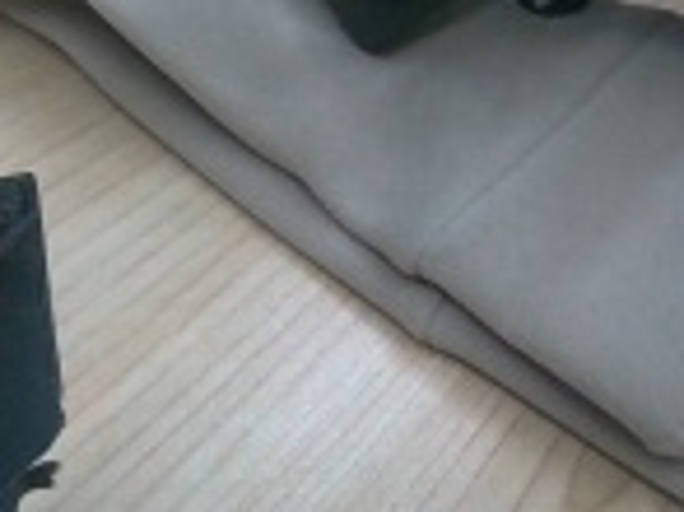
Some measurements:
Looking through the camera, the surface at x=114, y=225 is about 199 millimetres away.
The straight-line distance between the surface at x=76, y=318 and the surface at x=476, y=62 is 86 millimetres.
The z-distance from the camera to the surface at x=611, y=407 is 155 millimetres.
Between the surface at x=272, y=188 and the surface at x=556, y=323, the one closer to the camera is the surface at x=556, y=323.
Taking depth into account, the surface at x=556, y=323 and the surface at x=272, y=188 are 66 millimetres apart.
